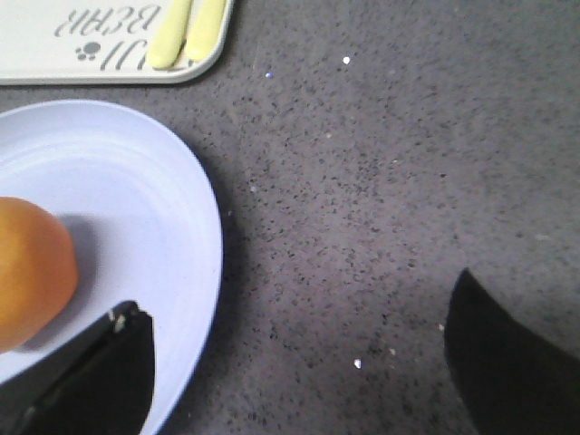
- In this picture, the plate near column 130, row 190 is left of the gripper or right? Reply in plain English.
- The plate near column 130, row 190? left.
- Distance the end effector must still advance to draw level with the plate near column 130, row 190, in mm? Reply in plain English.
- Approx. 154 mm.
